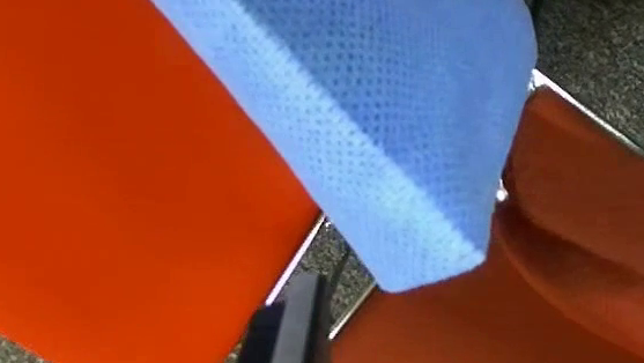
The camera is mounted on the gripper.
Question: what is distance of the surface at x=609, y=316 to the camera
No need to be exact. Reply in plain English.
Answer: The surface at x=609, y=316 is at a depth of 214 millimeters.

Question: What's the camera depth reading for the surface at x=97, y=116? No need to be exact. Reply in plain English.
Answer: The estimated depth of the surface at x=97, y=116 from the camera is 604 millimeters.

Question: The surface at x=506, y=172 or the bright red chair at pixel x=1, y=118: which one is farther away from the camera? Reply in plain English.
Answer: Seen from the camera, of the surface at x=506, y=172 and the bright red chair at pixel x=1, y=118 the further one is the bright red chair at pixel x=1, y=118.

